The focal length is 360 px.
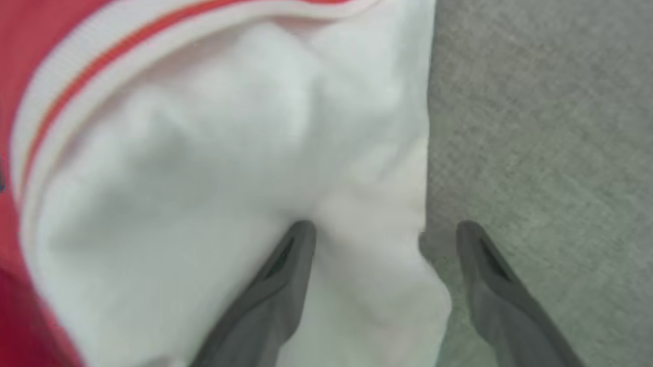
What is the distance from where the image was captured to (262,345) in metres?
0.073

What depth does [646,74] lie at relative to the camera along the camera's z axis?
0.285 feet

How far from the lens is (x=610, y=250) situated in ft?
0.305

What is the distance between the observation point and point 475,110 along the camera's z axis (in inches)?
3.73

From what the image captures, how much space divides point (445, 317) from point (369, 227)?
1.47 inches

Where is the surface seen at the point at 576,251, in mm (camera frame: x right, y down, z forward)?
(73, 20, 95)

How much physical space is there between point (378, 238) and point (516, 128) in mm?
49

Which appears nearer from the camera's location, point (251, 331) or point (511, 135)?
point (251, 331)

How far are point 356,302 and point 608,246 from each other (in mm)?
77

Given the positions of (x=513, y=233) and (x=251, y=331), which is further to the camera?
(x=513, y=233)

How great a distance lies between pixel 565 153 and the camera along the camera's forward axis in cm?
9.2

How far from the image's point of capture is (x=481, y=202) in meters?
0.097

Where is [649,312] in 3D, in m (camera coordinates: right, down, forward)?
(0.100, 0.040, 0.093)

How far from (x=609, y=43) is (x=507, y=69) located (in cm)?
2.9

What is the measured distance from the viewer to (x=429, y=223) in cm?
10.0

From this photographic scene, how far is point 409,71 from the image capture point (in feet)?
0.297

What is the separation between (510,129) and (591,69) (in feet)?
0.088

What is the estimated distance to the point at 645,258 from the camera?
0.301ft

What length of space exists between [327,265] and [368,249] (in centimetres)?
1.4

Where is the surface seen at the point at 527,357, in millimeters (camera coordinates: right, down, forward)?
(38, 33, 61)
